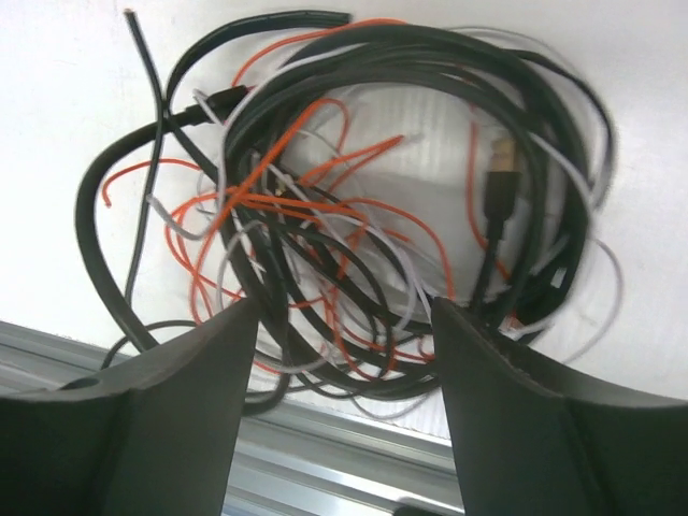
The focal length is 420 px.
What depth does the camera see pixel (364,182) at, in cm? 19.6 centimeters
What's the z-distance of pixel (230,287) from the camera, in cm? 23.5 centimeters
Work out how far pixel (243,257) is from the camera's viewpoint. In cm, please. 17.8 centimeters
